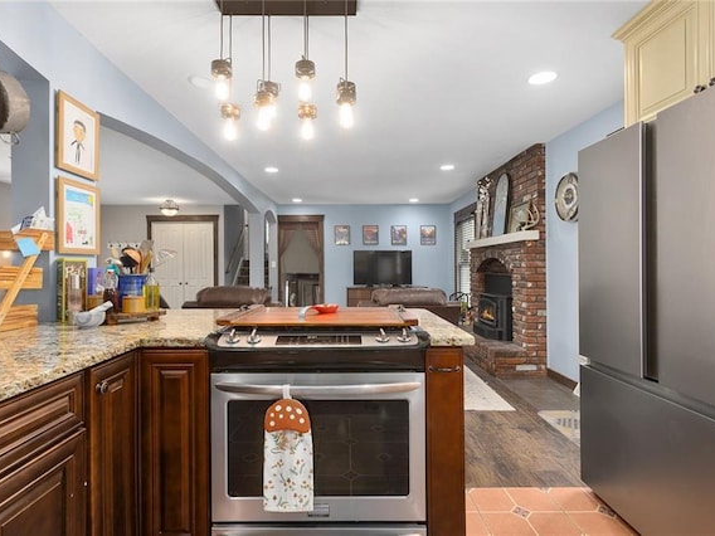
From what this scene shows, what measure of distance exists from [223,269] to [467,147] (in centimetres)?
616

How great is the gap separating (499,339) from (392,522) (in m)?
3.81

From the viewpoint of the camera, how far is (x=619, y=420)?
181 cm

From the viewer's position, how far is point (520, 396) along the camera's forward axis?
12.2 ft

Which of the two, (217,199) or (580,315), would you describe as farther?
(217,199)

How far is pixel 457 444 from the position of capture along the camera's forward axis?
1.55 m

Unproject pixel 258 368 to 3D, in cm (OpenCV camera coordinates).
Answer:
(-39, 39, 154)

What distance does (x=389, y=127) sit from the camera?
3.68 meters

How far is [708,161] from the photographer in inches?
53.3

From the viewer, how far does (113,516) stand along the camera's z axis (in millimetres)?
1357

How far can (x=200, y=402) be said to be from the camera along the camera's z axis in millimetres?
1534

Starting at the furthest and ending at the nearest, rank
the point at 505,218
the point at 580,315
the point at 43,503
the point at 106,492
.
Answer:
1. the point at 505,218
2. the point at 580,315
3. the point at 106,492
4. the point at 43,503

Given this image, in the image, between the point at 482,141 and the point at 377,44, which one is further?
the point at 482,141

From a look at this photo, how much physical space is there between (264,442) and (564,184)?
3.63m

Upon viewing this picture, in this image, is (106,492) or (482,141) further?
(482,141)

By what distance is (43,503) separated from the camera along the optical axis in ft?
3.44

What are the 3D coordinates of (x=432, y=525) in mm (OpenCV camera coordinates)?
(289, 1001, 1557)

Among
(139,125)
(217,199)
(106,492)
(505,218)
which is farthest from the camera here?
(217,199)

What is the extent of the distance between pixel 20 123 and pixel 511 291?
192 inches

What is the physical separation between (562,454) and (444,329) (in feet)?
4.93

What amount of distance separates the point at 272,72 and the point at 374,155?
2.16 meters

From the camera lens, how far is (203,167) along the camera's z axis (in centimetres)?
417

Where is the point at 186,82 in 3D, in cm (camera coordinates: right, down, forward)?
(-116, -126, 268)
